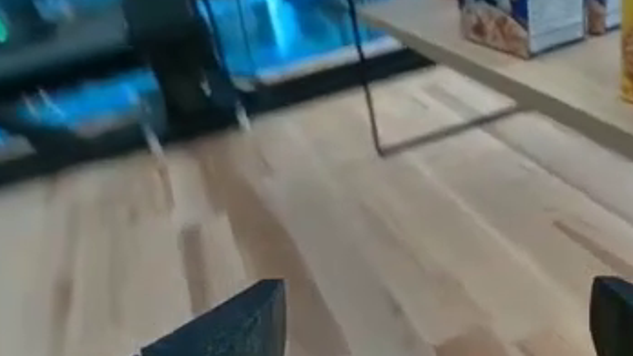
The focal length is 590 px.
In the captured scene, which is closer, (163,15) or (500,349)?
(500,349)

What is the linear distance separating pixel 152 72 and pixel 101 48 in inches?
15.16

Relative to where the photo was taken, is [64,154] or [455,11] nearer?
[455,11]

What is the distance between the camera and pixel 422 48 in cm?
40.6

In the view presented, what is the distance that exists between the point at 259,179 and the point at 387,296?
0.241 metres

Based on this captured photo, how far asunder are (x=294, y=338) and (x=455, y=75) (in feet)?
1.590

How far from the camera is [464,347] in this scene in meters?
0.338

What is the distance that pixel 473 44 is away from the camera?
1.187 feet

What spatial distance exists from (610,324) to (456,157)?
1.560 feet

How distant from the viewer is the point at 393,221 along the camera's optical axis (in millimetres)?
478

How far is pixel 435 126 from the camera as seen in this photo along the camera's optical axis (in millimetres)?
627

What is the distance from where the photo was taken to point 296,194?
556 mm

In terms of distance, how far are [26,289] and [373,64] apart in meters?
0.492

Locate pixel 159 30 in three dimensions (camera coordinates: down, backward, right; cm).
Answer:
(-16.1, -67.5, -16.8)

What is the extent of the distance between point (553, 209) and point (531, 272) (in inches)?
3.24

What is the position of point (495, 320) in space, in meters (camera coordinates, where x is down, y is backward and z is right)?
(0.088, -0.352, 0.111)

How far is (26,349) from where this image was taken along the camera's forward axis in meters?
0.434

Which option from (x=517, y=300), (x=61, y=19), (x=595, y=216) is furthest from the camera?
(x=61, y=19)

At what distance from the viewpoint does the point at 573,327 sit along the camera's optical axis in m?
0.332

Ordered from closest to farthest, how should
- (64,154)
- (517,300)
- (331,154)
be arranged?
1. (517,300)
2. (331,154)
3. (64,154)

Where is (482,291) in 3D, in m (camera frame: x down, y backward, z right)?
(0.075, -0.379, 0.110)

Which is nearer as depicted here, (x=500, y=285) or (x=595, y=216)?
(x=500, y=285)

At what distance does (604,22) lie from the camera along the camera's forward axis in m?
0.330
